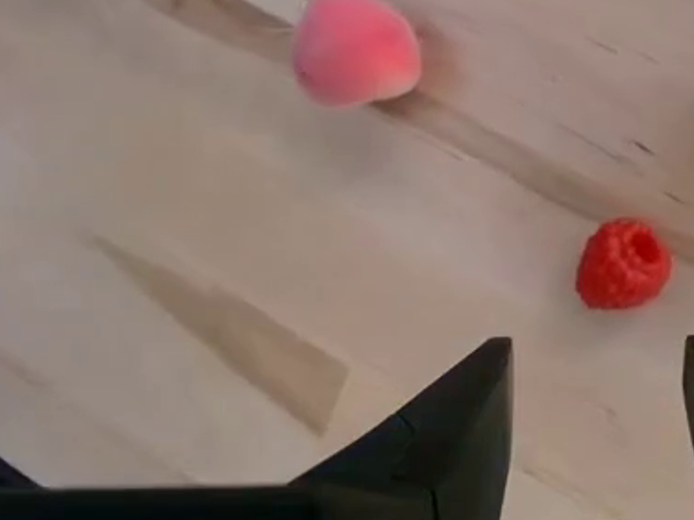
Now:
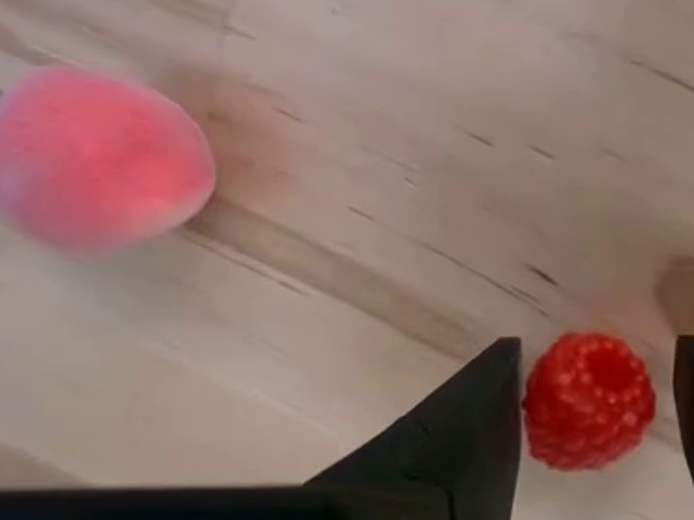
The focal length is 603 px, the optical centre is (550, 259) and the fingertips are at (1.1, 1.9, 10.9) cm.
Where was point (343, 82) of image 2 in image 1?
[517, 10]
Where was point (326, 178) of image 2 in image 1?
[496, 77]
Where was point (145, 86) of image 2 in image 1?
[390, 5]
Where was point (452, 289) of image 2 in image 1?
[575, 157]
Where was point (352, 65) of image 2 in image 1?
out of view
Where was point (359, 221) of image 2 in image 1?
[515, 107]
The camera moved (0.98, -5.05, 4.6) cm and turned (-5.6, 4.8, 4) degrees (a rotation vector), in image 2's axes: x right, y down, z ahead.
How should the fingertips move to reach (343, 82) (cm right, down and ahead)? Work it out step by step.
Same point in image 1: (517, 10)
Lens distortion: small
Corrected for the turn = (517, 10) rotated by (5.6, -4.8, -4) degrees = (443, -60)
Disparity in y = -60 - 82 = -142 px
Pixels from centre = -60 - 259 = -319 px
Depth = (focal length × move down - pixels from centre × move ahead) / disparity = (603 × (-5.05) - (-319) × 4.6) / (-142) = (-3045.15 - (-1467.4)) / (-142) = -1577.75 / (-142) = 11.1 cm
Right of the camera = (x - centre x) × depth / focal length = (343 - 550) × 11.1 / 603 = -3.8 cm
Down from the camera = (y - centre y) × depth / focal length = (82 - 259) × 11.1 / 603 = -3.3 cm
From the fingertips = (right, down, depth) - fingertips = (-3.8, -3.3, 11.1) - (1.1, 1.9, 10.9) = (-4.9, -5.2, 0.2) cm
Between the fingers? no
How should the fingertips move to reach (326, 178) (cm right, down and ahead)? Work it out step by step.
Same point in image 1: (496, 77)
Lens distortion: small
Corrected for the turn = (496, 77) rotated by (5.6, -4.8, -4) degrees = (426, 14)
Disparity in y = 14 - 178 = -164 px
Pixels from centre = 14 - 259 = -245 px
Depth = (focal length × move down - pixels from centre × move ahead) / disparity = (603 × (-5.05) - (-245) × 4.6) / (-164) = (-3045.15 - (-1127)) / (-164) = -1918.15 / (-164) = 11.7 cm
Right of the camera = (x - centre x) × depth / focal length = (326 - 550) × 11.7 / 603 = -4.3 cm
Down from the camera = (y - centre y) × depth / focal length = (178 - 259) × 11.7 / 603 = -1.6 cm
From the fingertips = (right, down, depth) - fingertips = (-4.3, -1.6, 11.7) - (1.1, 1.9, 10.9) = (-5.4, -3.5, 0.8) cm
Between the fingers? no
